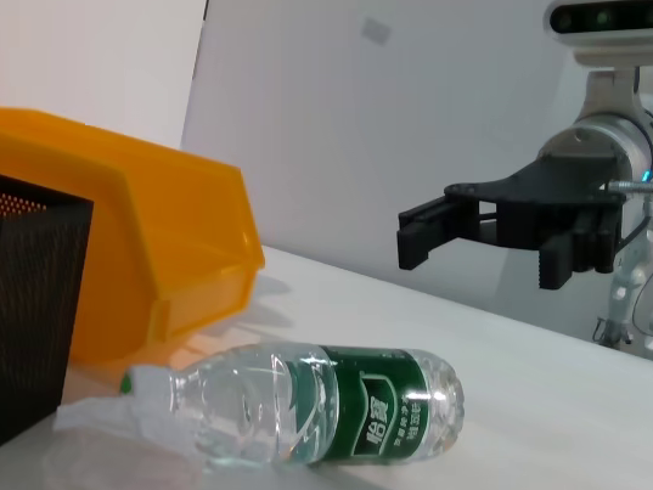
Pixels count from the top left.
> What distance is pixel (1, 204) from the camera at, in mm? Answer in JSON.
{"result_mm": 364}
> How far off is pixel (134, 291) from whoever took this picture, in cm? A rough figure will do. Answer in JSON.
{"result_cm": 40}
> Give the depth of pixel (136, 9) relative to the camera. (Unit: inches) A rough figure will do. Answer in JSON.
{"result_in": 28}
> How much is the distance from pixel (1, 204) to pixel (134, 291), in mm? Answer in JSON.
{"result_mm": 80}
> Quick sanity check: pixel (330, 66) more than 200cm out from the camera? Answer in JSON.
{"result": false}
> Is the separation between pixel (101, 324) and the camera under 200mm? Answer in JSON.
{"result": false}
